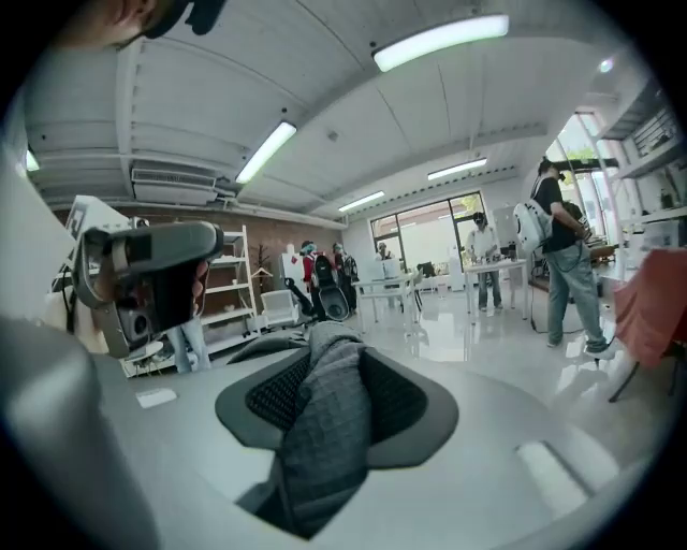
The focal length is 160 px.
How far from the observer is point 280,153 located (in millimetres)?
2086

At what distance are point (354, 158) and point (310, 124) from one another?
4.191 feet

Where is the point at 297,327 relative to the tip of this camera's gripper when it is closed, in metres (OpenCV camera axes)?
(-0.891, 1.129, 3.094)

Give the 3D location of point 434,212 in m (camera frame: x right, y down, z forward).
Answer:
(2.807, -1.751, 4.364)

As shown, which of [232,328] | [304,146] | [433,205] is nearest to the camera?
[304,146]

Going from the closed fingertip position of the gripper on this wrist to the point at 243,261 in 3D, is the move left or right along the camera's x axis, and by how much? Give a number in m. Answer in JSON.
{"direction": "left", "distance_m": 1.788}

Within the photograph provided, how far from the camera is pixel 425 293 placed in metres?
4.245

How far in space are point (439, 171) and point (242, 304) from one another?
459.9 centimetres

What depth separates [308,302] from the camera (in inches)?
115.77

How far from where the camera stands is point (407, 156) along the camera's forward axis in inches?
100.76

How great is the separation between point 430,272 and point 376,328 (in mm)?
2649

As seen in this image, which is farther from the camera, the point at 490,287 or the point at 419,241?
the point at 419,241

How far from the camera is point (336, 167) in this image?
2.735 meters

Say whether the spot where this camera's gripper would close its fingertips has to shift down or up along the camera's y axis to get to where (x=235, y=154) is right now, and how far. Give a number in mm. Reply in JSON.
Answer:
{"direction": "up", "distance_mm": 1747}

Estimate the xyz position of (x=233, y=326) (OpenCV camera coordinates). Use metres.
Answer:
(-2.063, 1.072, 2.689)

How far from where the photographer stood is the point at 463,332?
171.5 centimetres

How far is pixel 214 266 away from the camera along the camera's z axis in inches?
100.16

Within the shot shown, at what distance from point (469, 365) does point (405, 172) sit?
10.761 ft

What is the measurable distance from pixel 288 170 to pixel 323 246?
110.82 inches

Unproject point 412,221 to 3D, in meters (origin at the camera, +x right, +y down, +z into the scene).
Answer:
(2.257, -1.525, 4.774)

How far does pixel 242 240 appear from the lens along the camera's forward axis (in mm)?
2727

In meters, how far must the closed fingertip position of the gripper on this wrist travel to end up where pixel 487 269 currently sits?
2.422

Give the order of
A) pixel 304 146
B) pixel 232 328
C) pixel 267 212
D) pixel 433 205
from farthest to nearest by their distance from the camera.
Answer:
pixel 433 205
pixel 267 212
pixel 232 328
pixel 304 146

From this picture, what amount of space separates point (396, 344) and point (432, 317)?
3.437 ft

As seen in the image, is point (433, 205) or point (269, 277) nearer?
point (269, 277)

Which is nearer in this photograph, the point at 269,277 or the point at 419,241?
the point at 269,277

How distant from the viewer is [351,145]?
2197mm
